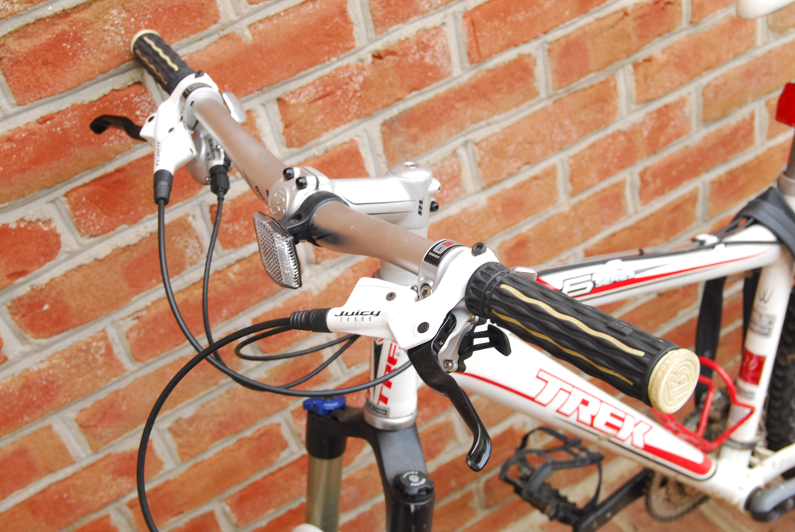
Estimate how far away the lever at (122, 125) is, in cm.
91.4
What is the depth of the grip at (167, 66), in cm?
94.3
